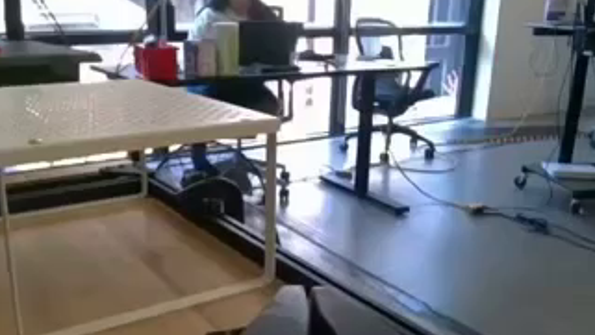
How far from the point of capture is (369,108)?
11.005 feet

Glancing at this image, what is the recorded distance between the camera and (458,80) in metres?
5.12

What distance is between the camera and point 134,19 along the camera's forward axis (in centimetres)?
357.3

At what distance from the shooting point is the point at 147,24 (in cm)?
354.5

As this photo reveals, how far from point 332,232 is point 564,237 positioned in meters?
1.16

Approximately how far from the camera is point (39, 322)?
46.7 cm

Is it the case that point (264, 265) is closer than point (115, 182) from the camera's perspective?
Yes

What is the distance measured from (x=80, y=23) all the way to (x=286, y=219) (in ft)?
5.35

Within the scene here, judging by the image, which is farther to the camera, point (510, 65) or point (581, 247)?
point (510, 65)

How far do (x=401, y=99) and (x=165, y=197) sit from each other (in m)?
2.96

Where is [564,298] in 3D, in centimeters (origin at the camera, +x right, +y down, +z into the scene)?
(105.8, 52.7, 242.7)

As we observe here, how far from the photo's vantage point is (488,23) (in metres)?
4.90

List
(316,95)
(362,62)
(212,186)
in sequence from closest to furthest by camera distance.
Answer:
(212,186) < (362,62) < (316,95)

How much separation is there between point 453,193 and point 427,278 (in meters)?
1.21

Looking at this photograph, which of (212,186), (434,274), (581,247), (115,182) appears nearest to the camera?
(212,186)

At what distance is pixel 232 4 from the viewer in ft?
10.44

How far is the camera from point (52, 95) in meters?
0.61

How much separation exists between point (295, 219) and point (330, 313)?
10.160 ft

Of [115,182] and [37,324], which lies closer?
[37,324]

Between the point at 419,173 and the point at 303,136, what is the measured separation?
2.669ft

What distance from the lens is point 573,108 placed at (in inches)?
145.78

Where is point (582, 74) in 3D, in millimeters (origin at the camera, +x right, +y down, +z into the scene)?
(1625, -524, 3580)

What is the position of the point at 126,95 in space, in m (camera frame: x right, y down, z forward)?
(-0.181, -0.076, 0.629)
